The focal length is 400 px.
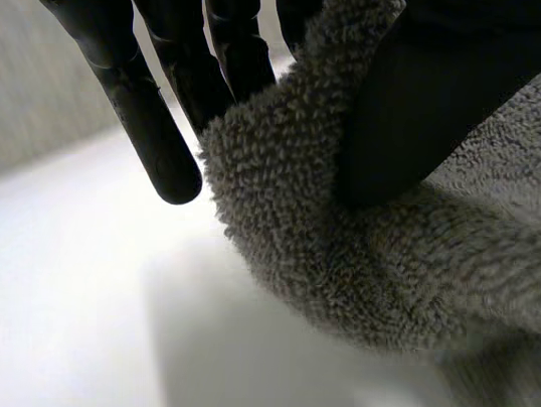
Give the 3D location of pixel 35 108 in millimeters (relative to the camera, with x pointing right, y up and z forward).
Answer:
(-357, 145, 611)

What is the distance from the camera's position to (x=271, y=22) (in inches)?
27.53

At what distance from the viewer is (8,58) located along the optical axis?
0.576 metres

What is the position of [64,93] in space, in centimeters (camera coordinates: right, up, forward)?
(-31.7, 17.1, 61.8)

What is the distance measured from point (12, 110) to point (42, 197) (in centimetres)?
24.4

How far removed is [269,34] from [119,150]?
361 millimetres

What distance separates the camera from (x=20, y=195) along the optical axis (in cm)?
48.7

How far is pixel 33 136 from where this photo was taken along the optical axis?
62.4cm

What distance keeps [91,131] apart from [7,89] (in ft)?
0.404

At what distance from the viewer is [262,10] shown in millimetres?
685

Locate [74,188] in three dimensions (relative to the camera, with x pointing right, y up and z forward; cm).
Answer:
(-21.0, 1.6, 43.3)

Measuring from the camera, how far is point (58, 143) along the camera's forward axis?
0.641m

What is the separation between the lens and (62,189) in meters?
0.446

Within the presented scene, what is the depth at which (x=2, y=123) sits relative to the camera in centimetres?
60.2

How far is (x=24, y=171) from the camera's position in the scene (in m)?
0.599

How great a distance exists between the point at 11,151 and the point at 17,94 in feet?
0.291

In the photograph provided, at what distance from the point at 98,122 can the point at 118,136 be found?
9.1 cm
